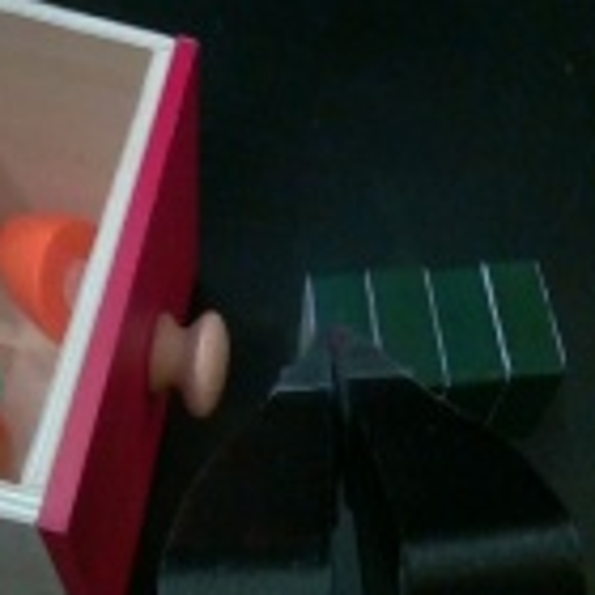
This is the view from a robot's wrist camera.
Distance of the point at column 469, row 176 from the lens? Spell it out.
thirty-two centimetres
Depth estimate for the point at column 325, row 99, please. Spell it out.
thirty-four centimetres
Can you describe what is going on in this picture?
A black gripper reaches in from the bottom toward a green, block-like object with pale lines across it, resting on a dark surface. On the left is an open drawer with a pinkish-red front and a round knob, holding some orange items.
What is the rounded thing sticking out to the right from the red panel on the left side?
It is a light, wood-coloured drawer knob.
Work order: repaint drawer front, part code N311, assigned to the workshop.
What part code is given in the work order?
N311
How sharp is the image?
Rather blurry and low resolution
